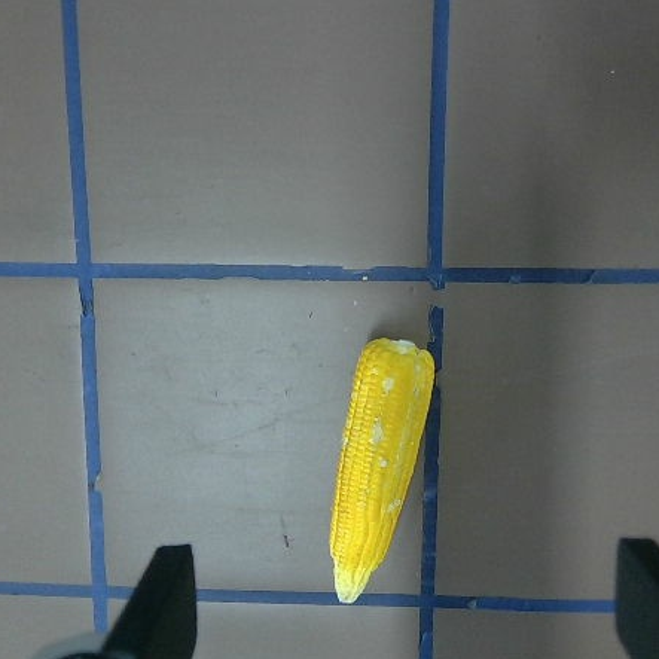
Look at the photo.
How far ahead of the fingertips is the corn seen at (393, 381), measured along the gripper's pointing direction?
27.3 centimeters
